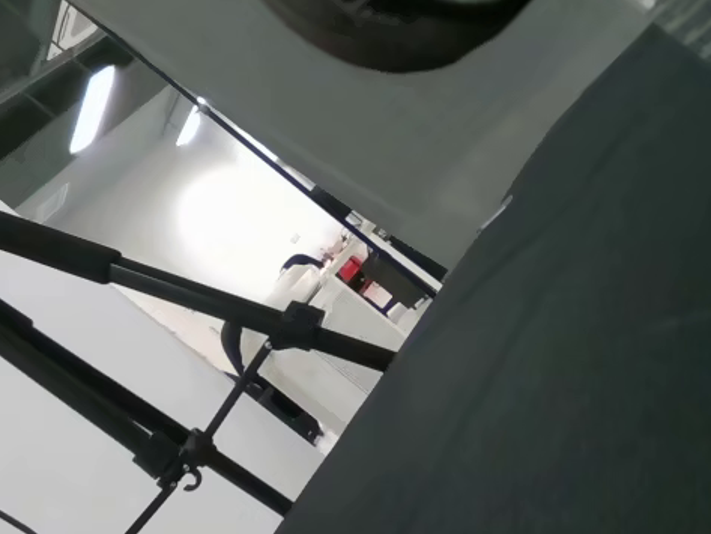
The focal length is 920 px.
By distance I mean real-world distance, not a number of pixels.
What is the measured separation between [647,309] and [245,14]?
1790 mm

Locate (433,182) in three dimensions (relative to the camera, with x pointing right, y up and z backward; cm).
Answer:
(17.8, 19.2, -207.7)

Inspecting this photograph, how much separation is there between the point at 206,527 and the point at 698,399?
2.062 m

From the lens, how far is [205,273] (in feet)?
25.136

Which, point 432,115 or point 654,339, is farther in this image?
point 432,115

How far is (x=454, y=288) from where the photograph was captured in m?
0.691

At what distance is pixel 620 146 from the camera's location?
1.726ft

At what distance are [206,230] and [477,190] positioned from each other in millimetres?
5895

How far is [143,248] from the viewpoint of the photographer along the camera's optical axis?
300.20 inches

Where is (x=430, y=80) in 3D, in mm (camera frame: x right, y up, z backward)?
(154, 384, -1879)

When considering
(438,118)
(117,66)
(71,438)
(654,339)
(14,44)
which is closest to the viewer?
(654,339)

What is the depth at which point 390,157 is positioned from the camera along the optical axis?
2074mm

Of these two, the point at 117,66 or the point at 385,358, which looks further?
the point at 117,66

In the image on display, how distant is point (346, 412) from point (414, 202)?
1.189m

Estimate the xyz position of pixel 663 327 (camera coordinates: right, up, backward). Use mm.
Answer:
(92, -18, -272)

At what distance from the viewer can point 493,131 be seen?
75.15 inches

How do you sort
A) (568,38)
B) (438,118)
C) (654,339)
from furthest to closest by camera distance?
(438,118) > (568,38) > (654,339)

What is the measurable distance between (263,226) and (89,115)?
162.9 centimetres

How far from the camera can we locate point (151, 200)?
7712 mm

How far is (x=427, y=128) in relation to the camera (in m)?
1.970

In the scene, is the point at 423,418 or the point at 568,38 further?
the point at 568,38

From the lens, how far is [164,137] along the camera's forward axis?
785.3cm

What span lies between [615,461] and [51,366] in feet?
2.276
